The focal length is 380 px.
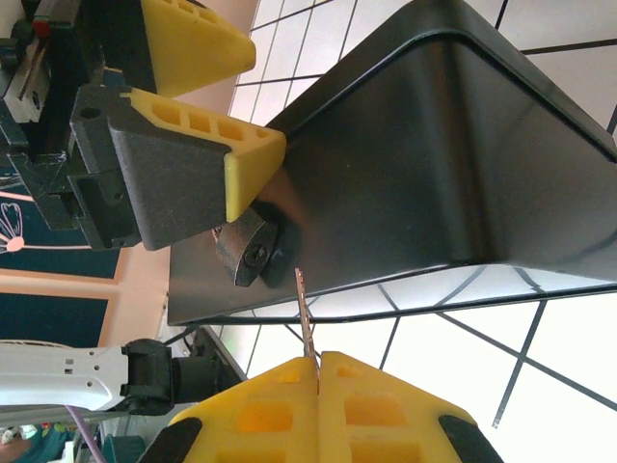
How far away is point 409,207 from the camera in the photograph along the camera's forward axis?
11.4 centimetres

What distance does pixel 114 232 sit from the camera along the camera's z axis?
15.7cm

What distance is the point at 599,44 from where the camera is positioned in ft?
0.769

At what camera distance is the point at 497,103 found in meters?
0.118

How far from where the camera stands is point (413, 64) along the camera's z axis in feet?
0.370

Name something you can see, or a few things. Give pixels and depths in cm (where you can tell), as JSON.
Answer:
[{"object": "padlock", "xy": [248, 253], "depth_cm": 16.6}, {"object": "key", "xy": [306, 313]}]

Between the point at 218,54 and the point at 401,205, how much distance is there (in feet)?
0.488

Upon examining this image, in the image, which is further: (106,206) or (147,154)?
(106,206)

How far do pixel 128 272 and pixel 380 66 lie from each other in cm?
75.3

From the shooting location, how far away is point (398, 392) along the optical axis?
70mm

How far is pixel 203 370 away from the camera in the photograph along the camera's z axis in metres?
0.525

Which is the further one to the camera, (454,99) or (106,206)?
(106,206)

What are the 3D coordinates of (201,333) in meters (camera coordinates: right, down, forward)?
(-0.173, 0.158, 0.615)

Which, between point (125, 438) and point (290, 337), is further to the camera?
point (125, 438)

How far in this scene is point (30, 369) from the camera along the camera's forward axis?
0.387 metres

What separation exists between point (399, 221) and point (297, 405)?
0.068m

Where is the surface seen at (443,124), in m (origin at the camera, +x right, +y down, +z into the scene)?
(0.038, -0.031, 0.107)

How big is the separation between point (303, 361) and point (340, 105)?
3.59 inches
